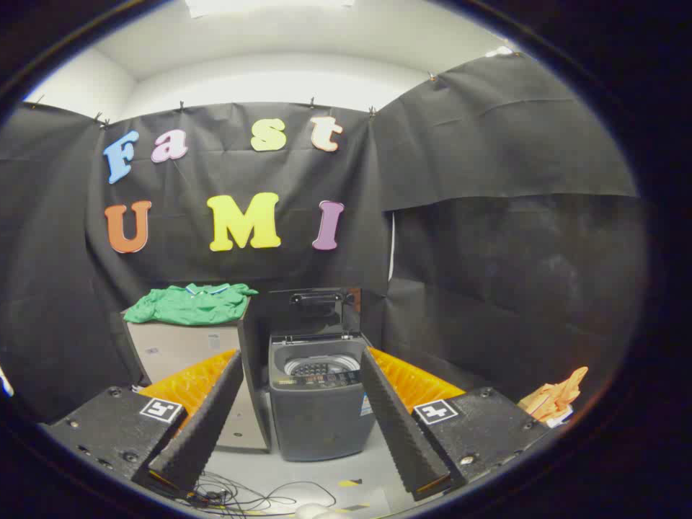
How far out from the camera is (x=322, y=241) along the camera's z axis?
1215mm

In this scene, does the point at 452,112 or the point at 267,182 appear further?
the point at 267,182

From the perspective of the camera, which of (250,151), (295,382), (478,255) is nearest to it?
(295,382)

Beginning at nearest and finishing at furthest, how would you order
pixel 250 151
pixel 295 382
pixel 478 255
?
pixel 295 382
pixel 478 255
pixel 250 151

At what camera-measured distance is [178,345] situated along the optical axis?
0.470 metres

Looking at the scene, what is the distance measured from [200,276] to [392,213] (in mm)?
1084

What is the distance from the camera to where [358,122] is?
47.42 inches

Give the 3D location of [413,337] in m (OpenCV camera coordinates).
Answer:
(0.348, 0.437, 1.060)

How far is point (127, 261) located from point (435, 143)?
1.621 m

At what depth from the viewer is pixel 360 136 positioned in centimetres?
121.1

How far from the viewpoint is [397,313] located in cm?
118.0

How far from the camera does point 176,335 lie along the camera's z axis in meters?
0.468

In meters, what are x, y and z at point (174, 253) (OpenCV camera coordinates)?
(-0.840, -0.038, 0.917)

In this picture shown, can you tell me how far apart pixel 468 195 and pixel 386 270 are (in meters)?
0.692

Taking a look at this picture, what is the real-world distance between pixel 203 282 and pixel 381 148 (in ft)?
4.171

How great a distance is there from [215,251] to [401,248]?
3.074 ft

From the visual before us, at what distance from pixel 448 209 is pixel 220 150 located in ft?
3.735

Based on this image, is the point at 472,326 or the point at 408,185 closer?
the point at 472,326

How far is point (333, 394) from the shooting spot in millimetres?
560

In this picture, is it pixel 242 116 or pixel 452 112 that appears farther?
pixel 242 116

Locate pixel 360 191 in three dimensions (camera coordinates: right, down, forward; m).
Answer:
(0.088, -0.431, 1.240)

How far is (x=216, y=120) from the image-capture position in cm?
89.1

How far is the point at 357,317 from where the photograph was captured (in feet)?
2.986
